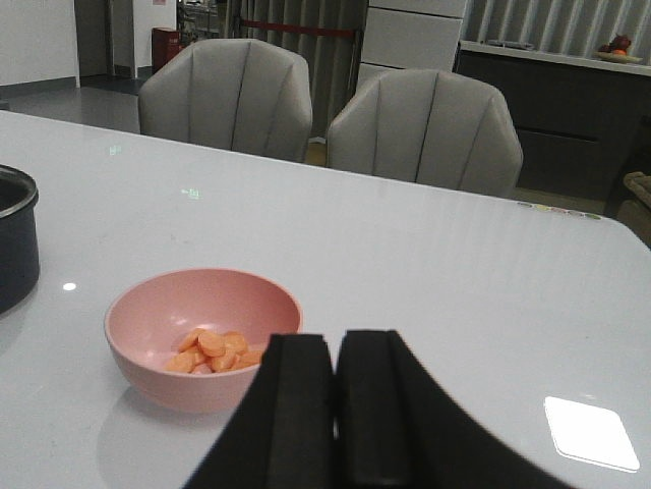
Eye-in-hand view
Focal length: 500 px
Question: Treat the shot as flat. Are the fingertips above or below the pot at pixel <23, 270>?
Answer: Below.

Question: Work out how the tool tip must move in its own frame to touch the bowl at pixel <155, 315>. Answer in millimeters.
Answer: Left by 133 mm; down by 124 mm; forward by 240 mm.

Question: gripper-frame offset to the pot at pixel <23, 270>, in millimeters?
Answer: Left by 257 mm; down by 108 mm; forward by 288 mm.

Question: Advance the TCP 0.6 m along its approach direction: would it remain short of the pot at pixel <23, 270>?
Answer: No.

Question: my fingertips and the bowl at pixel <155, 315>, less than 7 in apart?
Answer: No.

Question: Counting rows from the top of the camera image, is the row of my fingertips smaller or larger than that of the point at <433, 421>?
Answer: Smaller.

